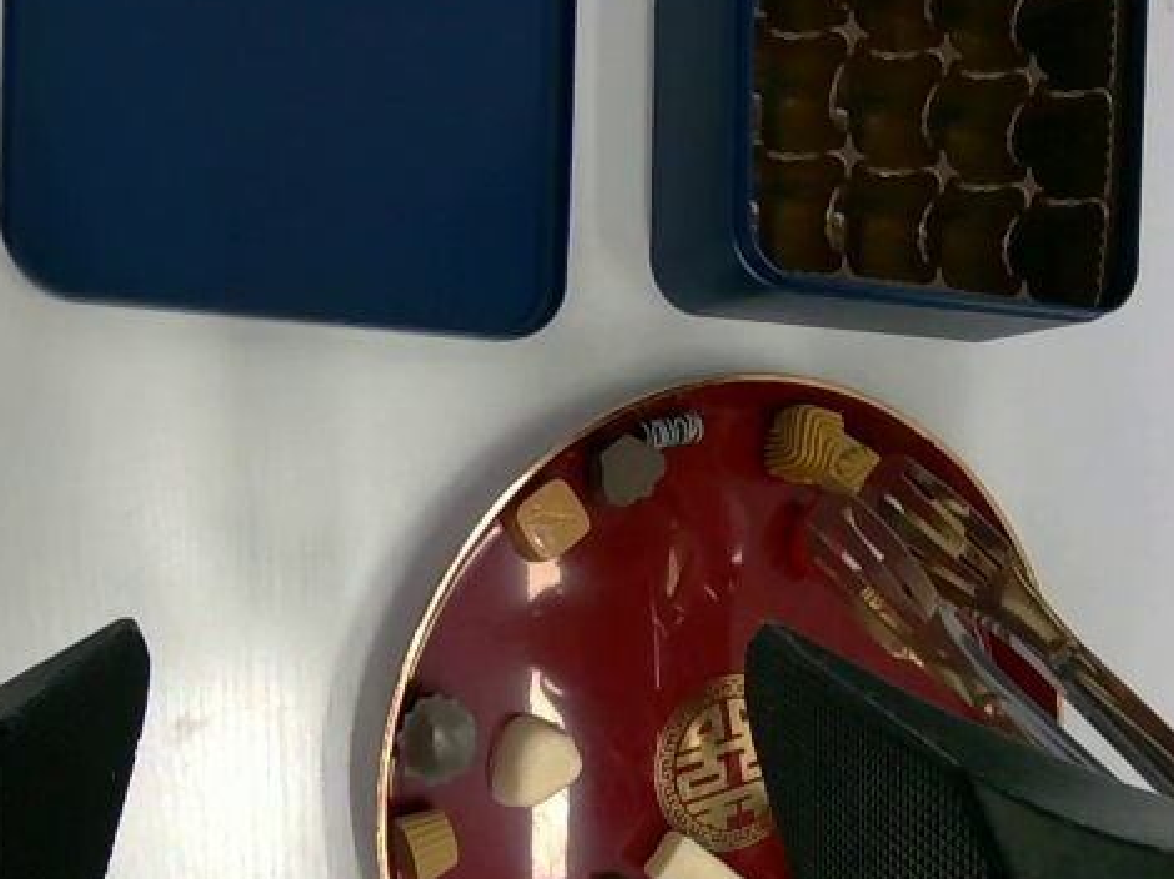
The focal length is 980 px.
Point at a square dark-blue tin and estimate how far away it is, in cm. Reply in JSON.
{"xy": [900, 108], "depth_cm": 38.7}
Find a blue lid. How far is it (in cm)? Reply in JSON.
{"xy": [268, 121], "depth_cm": 32.7}
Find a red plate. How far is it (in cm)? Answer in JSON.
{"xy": [618, 640], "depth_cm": 37.1}
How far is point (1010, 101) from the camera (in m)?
0.393
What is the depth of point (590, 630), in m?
0.367
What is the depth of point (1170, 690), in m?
0.474
